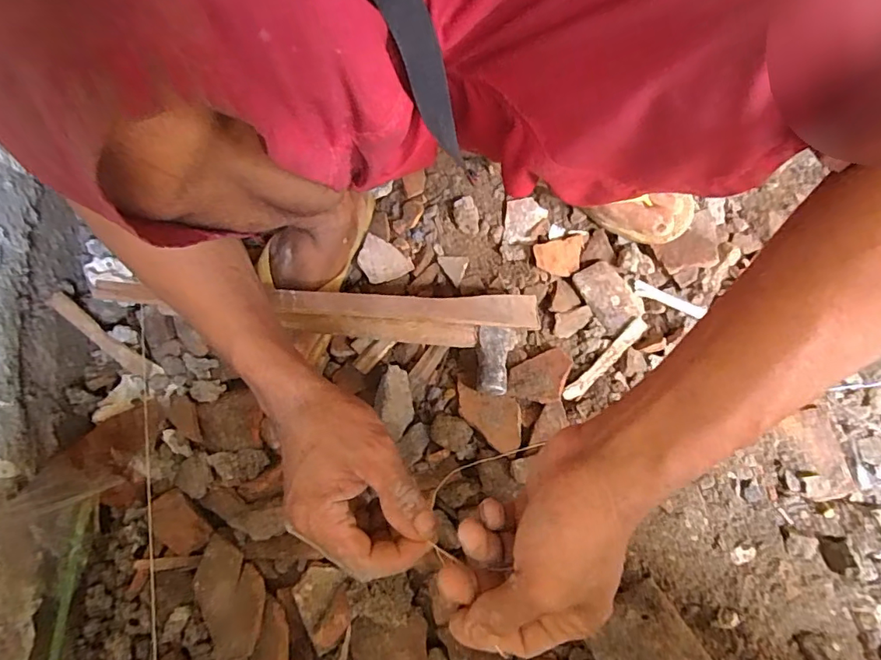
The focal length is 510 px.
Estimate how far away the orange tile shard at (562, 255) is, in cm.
55.7
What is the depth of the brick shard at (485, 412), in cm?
51.0
